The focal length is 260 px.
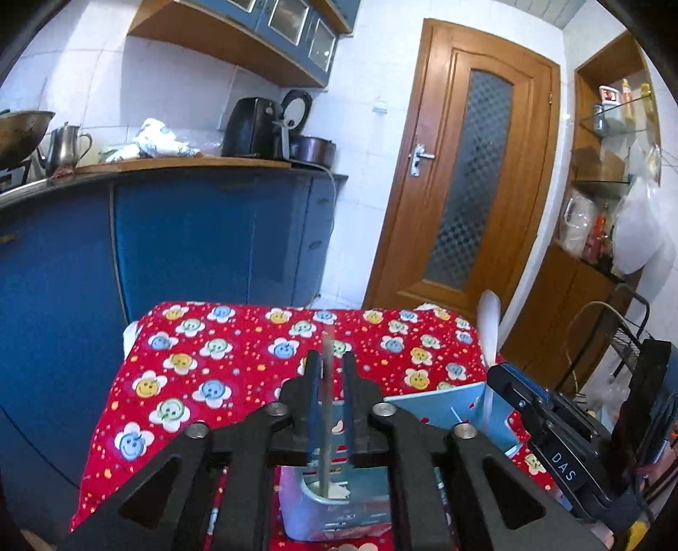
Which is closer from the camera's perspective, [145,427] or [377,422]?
[377,422]

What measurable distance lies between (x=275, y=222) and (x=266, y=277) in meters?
0.215

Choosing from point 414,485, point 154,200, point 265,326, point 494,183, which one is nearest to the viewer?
point 414,485

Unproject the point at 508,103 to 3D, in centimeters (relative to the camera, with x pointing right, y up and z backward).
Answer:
(93.6, 99.8, -88.9)

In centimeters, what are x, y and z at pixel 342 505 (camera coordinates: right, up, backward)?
(0.4, -9.3, -8.4)

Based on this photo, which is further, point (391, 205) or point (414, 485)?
point (391, 205)

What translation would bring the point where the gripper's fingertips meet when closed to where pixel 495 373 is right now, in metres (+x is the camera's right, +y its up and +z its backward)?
(0.120, -0.027, -0.029)

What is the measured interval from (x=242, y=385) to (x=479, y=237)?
1382 millimetres

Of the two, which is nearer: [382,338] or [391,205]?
[382,338]

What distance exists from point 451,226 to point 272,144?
977mm

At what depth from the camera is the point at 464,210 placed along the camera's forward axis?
121.4 cm

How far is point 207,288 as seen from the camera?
0.673 meters

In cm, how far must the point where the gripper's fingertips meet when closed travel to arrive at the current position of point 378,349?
24.5

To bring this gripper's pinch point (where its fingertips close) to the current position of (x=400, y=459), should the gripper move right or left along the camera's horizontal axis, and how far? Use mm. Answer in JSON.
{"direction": "right", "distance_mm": 17}

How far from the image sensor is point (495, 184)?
1103mm

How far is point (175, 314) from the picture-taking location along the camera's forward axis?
13.16 inches

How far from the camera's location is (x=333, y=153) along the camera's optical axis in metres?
1.248

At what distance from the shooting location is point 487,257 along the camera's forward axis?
1258 mm

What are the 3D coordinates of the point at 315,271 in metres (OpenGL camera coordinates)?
(-0.104, 0.106, -1.487)

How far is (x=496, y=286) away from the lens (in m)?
1.289

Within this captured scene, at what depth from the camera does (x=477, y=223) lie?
1.219 meters

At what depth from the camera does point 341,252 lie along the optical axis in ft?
5.099

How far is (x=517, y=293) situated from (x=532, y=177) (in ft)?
2.204

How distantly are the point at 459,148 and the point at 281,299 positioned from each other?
1183 millimetres

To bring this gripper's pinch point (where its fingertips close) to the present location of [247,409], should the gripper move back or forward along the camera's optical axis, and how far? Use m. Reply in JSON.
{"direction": "forward", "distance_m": 0.100}

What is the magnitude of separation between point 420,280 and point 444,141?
788 millimetres

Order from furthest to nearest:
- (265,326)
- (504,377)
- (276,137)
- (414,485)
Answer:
(276,137) > (265,326) > (504,377) > (414,485)
